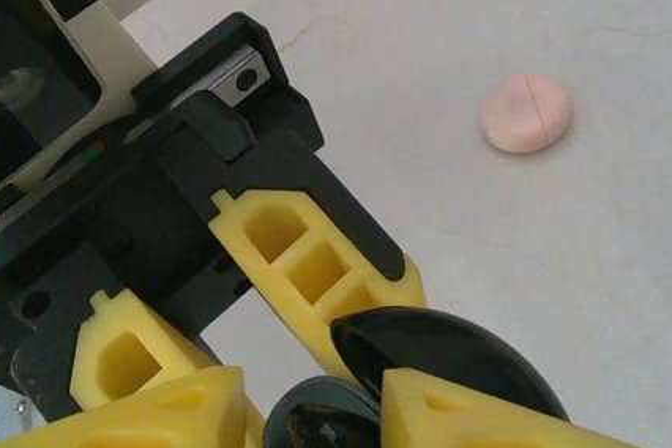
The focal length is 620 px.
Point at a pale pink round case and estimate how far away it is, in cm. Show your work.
Position in the image: (527, 112)
Edges: (483, 130), (570, 97)
Span in pixels = sqrt((570 - 483)**2 + (130 - 97)**2) = 93 px
Physical span ~ 5.0 cm
Distance = focal length * physical span / span in pixels = 620 * 5.0 / 93 = 33.3 cm
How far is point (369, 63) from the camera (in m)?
0.449
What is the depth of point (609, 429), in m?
0.263
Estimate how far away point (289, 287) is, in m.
0.117
